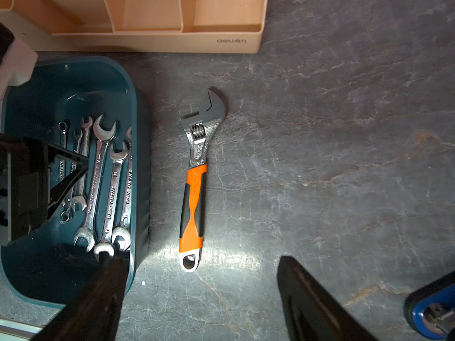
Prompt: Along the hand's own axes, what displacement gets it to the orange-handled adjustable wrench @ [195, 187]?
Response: Left by 0.7 cm; down by 6.1 cm; forward by 14.6 cm.

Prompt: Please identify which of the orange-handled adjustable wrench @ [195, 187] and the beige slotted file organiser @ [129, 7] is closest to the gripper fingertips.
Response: The orange-handled adjustable wrench.

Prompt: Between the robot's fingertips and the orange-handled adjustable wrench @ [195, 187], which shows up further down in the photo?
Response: The robot's fingertips.

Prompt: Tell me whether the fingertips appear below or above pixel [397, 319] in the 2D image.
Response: Above.

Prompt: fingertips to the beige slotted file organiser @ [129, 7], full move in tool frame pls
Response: Left by 8.5 cm; up by 11.7 cm; forward by 23.2 cm.

